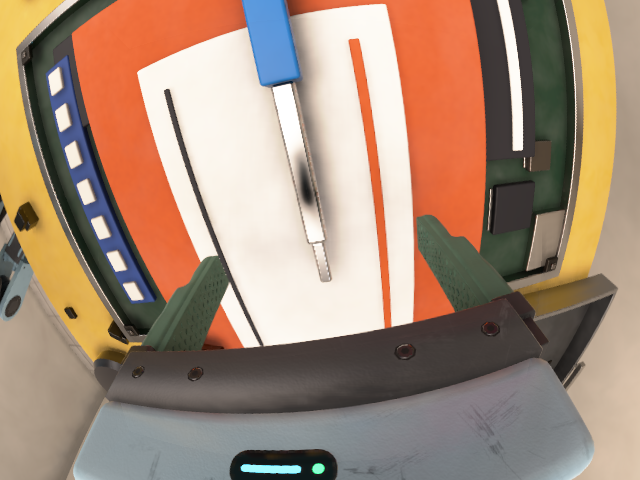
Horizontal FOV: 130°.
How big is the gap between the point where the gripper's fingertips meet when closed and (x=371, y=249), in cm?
4.8

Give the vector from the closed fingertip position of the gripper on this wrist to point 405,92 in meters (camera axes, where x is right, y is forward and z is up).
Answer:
(0.050, -0.014, 0.089)

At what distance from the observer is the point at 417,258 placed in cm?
19.2

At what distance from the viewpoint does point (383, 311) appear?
0.21 metres

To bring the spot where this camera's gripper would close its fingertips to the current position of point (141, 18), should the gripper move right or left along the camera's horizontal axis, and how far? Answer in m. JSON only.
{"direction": "left", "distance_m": 0.107}

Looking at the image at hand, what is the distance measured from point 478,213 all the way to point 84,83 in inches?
11.46

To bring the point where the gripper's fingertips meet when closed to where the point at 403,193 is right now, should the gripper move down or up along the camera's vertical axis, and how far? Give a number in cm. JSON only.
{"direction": "up", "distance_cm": 3.5}

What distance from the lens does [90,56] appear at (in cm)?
11.6

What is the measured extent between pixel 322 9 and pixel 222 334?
25.4 centimetres

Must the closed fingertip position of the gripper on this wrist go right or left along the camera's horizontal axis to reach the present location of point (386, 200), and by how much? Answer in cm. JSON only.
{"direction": "right", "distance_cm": 4.2}

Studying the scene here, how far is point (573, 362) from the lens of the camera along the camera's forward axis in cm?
32.8

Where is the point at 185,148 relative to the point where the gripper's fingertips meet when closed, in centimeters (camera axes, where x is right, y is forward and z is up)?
(-7.9, -0.3, 6.1)

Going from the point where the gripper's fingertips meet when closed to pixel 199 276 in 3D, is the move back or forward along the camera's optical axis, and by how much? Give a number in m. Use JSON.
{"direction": "back", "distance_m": 0.019}

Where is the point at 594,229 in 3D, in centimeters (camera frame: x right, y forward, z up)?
(37.1, 25.3, 1.4)

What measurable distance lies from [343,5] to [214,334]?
0.26 metres

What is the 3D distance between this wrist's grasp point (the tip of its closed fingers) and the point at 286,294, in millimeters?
65

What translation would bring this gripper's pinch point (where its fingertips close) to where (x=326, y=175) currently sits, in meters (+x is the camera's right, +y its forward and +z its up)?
(0.005, 0.008, 0.044)

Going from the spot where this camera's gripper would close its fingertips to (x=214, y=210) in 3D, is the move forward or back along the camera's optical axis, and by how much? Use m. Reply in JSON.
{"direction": "forward", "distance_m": 0.019}

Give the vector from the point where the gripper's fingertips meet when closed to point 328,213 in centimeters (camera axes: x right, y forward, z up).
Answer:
(0.7, 2.0, 2.3)

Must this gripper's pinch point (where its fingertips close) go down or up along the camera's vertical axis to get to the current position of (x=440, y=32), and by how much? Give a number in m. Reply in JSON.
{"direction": "up", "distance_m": 0.124}
